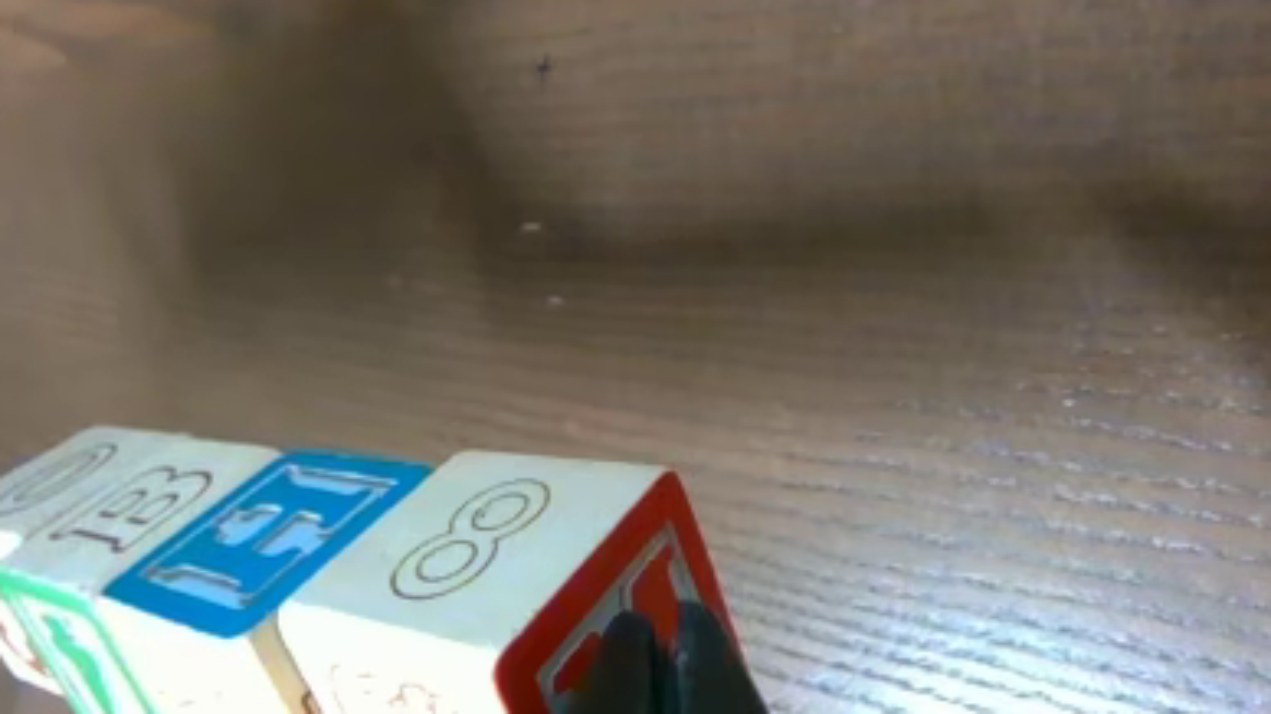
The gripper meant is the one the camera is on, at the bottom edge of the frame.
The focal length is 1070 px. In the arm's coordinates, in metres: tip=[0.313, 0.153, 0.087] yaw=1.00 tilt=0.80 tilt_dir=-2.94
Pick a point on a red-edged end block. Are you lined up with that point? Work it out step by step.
Red-edged end block: pixel (473, 551)
Going straight down, the gripper lands at: (979, 578)
Gap right in the image ~ -0.018 m
Gap up in the image ~ 0.011 m
Image right, in the arm's axes = (cos(yaw), sin(yaw)) = (cos(1.00), sin(1.00)) = (0.540, 0.841)
Image up, in the arm's axes = (-sin(yaw), cos(yaw)) = (-0.841, 0.540)
Move = gap right * image right + gap up * image up = -0.018 * (0.540, 0.841) + 0.011 * (-0.841, 0.540) = (-0.019, -0.009) m
New position = tip + move = (0.313, 0.153) + (-0.019, -0.009) = (0.294, 0.144) m
Distance to move = sqrt((-0.019)**2 + (-0.009)**2) = 0.021 m
Lined up (within 0.02 m)? 0.021 >= 0.02, so no
